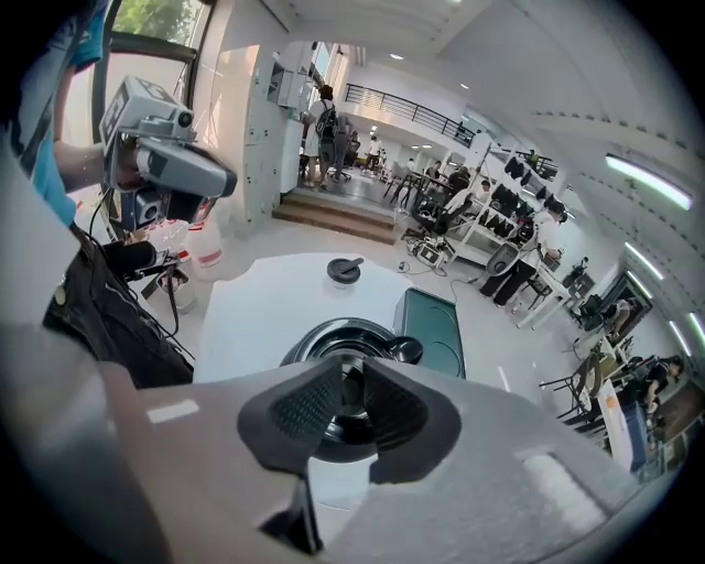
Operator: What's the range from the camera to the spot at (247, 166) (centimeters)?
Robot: 123 cm
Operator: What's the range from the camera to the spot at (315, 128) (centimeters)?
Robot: 191 cm
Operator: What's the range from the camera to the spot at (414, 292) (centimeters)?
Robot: 40 cm
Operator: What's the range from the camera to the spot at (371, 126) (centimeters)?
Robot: 285 cm
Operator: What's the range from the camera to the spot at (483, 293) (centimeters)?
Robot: 195 cm
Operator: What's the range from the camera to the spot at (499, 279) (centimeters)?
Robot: 175 cm
